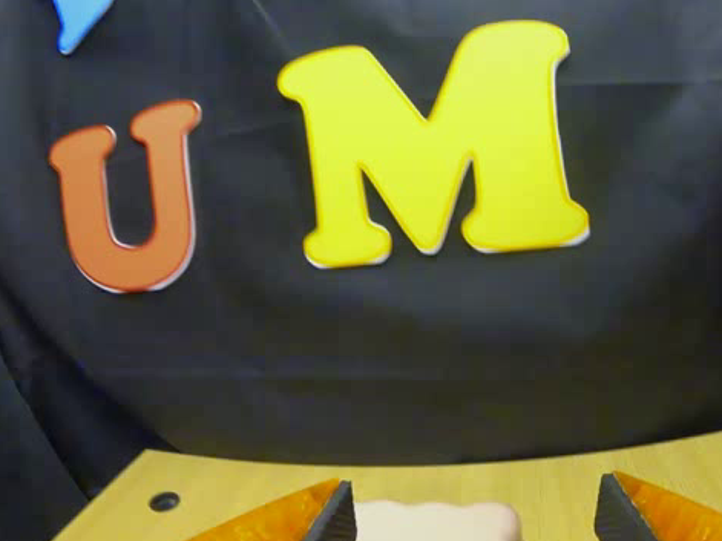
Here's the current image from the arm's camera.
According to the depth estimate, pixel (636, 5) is 42 cm from the camera.
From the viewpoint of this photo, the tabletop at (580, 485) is 54 cm away.
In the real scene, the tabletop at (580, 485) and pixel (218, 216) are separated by 63 cm, point to point.
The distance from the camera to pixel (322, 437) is 68 cm.
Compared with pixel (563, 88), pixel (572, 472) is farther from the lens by 9 cm.
